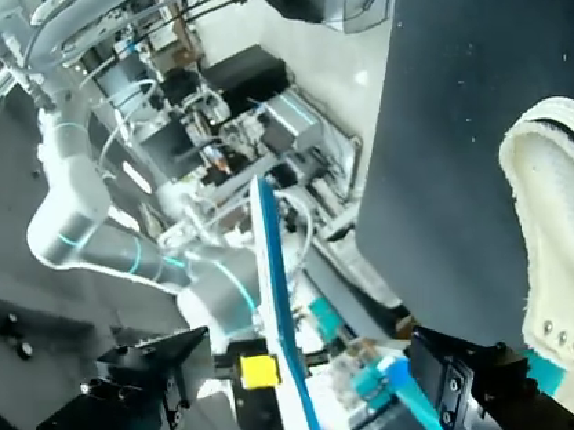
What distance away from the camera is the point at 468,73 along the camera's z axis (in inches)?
6.75

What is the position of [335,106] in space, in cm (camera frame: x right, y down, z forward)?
(30.8, -70.7, 178.9)

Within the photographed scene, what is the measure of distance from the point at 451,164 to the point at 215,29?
3240mm

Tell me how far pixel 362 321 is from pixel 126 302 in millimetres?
3232

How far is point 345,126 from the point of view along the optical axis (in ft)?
6.059

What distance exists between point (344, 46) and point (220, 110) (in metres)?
1.139

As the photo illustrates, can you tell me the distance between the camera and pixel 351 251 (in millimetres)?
1360

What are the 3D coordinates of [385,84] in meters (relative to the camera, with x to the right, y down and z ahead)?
(0.099, -0.136, 0.267)

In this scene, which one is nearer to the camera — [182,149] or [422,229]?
[422,229]

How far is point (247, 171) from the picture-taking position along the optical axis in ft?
7.239

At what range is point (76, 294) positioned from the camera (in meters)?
2.495

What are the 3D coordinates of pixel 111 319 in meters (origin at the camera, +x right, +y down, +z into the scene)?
(-2.098, 1.176, 2.824)

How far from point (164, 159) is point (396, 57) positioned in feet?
7.074

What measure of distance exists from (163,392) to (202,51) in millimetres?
4411

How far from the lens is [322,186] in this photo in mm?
2930

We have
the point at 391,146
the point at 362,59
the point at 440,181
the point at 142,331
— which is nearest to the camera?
the point at 440,181

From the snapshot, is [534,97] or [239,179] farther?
[239,179]

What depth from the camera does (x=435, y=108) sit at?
0.228 meters

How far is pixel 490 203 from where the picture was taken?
229mm

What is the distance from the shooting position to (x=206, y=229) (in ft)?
6.094

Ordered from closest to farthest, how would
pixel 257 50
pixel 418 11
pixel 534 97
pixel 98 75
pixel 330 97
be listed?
pixel 534 97 < pixel 418 11 < pixel 330 97 < pixel 257 50 < pixel 98 75

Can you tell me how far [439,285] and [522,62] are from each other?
38.4 cm

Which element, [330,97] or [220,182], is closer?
[330,97]
